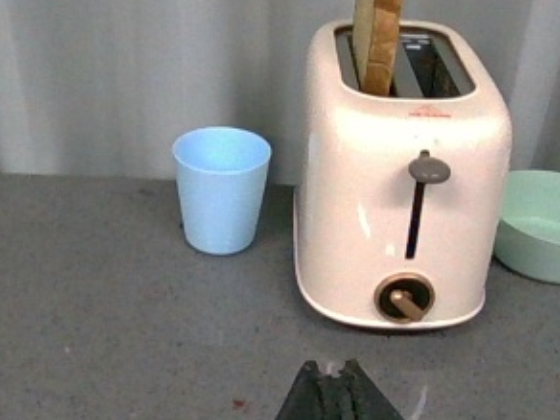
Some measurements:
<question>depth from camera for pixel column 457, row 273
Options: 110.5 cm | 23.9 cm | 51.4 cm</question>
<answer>51.4 cm</answer>
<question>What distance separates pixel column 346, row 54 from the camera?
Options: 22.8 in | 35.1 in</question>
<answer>22.8 in</answer>
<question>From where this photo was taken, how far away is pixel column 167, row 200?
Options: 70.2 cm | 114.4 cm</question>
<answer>70.2 cm</answer>
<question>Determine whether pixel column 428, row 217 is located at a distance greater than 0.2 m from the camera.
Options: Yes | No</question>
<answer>Yes</answer>
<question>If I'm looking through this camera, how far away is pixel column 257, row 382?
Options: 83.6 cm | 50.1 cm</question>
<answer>50.1 cm</answer>
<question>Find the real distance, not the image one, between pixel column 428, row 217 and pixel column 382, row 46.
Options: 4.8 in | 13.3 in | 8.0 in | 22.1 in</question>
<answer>4.8 in</answer>
